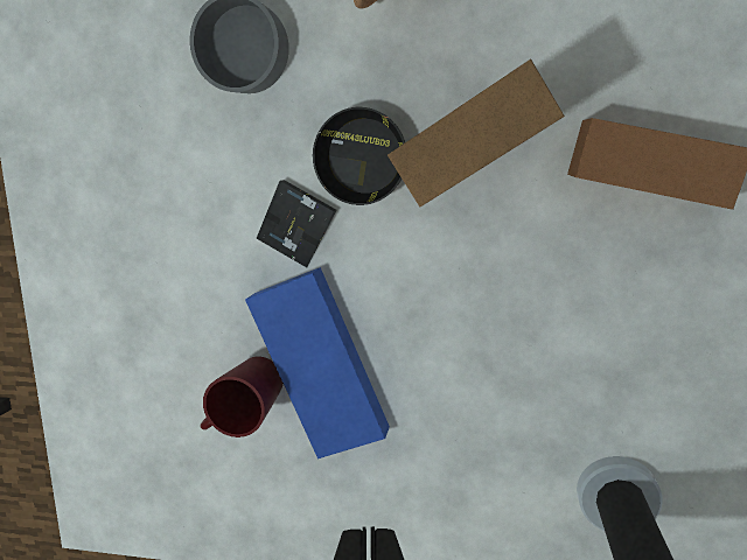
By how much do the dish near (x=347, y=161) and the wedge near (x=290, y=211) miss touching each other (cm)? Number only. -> 1.9
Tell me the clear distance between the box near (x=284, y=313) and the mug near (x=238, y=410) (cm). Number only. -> 0.9
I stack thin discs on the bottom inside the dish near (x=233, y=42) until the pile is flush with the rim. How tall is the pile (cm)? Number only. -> 3.4
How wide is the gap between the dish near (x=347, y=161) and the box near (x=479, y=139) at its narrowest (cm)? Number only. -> 0.5
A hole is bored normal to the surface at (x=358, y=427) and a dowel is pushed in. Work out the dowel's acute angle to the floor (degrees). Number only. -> 90
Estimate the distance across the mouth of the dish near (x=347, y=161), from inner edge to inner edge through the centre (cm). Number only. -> 9.8
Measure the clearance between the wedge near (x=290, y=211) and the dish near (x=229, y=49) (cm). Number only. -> 10.0
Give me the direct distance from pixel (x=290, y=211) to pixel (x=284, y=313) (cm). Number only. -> 11.7
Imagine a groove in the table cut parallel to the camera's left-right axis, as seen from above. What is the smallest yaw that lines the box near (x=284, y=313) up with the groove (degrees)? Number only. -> 67
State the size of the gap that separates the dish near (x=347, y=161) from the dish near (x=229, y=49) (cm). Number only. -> 7.6
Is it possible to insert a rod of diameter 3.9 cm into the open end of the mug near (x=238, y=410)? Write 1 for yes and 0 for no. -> 1
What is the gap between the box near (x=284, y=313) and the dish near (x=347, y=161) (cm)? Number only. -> 8.8
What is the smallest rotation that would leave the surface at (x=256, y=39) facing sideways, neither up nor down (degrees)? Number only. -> 90
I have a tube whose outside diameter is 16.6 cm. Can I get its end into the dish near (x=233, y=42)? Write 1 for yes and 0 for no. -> 0
